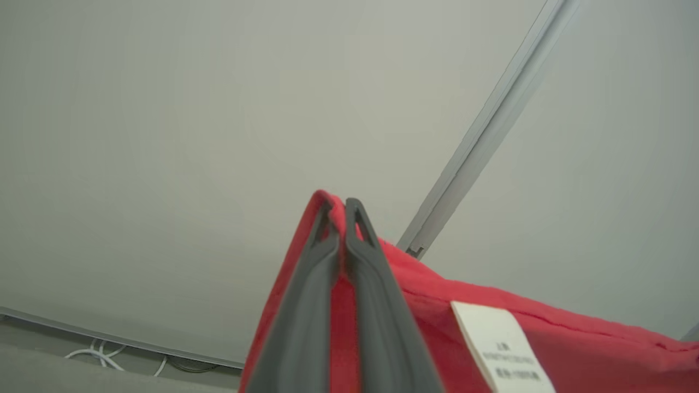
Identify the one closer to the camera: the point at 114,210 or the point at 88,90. Looks like the point at 88,90.
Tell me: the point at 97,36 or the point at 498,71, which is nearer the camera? The point at 97,36 is nearer the lens.
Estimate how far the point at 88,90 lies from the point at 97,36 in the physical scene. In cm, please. Somewhere around 7.7 cm.
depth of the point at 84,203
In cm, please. The point at 84,203 sits about 42.7 cm away.
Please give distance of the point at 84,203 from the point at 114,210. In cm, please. The distance is about 4.8 cm.
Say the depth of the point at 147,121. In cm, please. Maybe 39.7 cm.
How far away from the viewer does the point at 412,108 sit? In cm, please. 44.4 cm.
